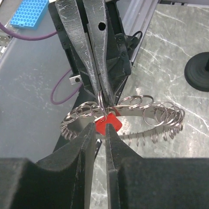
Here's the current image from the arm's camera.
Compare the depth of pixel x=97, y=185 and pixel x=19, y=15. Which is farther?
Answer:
pixel x=19, y=15
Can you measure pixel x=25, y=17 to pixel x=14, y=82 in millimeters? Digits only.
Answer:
277
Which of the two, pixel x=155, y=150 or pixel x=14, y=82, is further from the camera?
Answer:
pixel x=14, y=82
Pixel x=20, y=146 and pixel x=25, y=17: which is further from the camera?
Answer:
pixel x=25, y=17
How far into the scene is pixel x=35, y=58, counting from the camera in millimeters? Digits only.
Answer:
671
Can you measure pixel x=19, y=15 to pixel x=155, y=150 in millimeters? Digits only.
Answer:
721
